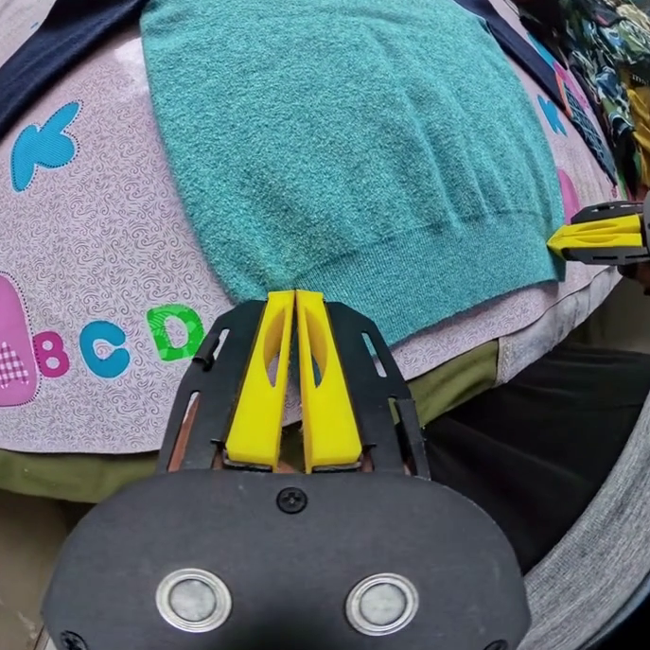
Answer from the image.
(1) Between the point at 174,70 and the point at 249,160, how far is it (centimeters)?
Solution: Approx. 11.9 centimeters
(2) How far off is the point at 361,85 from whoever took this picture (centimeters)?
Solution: Approx. 17.3 centimeters
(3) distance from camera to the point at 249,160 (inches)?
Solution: Approx. 6.4 inches
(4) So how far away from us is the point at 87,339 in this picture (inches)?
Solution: Approx. 6.0 inches
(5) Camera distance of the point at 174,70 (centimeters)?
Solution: Approx. 13.2 centimeters
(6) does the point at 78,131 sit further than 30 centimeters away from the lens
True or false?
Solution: False
